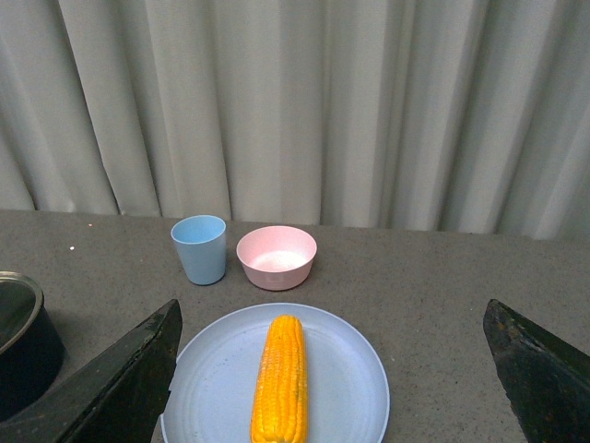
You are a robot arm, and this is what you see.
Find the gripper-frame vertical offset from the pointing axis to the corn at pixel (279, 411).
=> 23 centimetres down
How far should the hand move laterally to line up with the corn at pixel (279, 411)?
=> 2 centimetres to the left
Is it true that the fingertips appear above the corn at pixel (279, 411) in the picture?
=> yes
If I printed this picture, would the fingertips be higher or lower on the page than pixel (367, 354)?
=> higher
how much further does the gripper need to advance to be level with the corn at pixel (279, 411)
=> 12 centimetres
